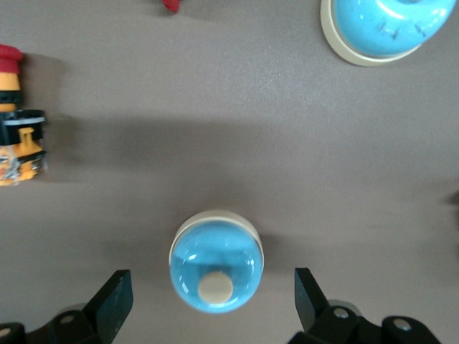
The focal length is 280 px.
move to the bell in tool frame = right: 0 cm, up: 1 cm, back: 0 cm
